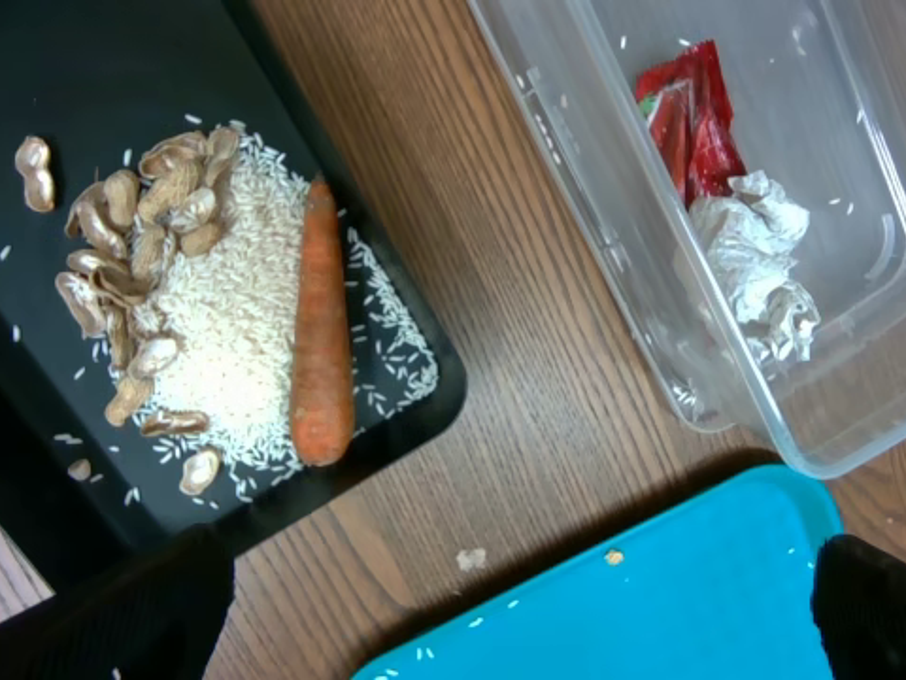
right shift needed to reach the red wrapper? -> yes
How far are the fingers' ends from the carrot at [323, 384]? Answer in a sentence. -> Right now, the carrot is 0.191 m from the gripper tips.
Tell me the gap between the fingertips and the black tray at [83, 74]. Answer in a sentence. -> The distance separating the black tray from the fingertips is 0.284 m.
